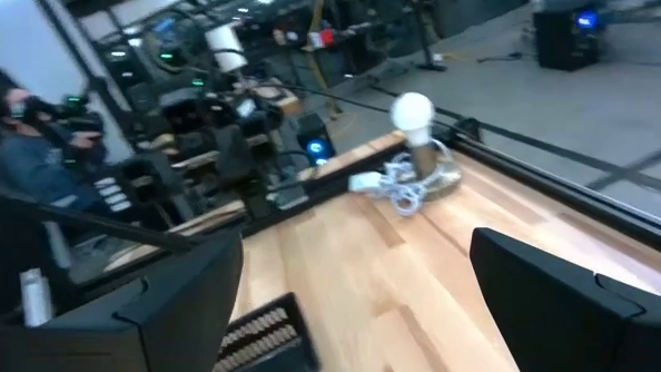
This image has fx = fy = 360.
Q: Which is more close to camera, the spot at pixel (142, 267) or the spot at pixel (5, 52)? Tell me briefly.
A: The spot at pixel (142, 267) is in front.
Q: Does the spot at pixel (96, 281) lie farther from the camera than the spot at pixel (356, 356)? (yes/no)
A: Yes
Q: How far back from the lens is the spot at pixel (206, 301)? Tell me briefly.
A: 3.2 inches or so.
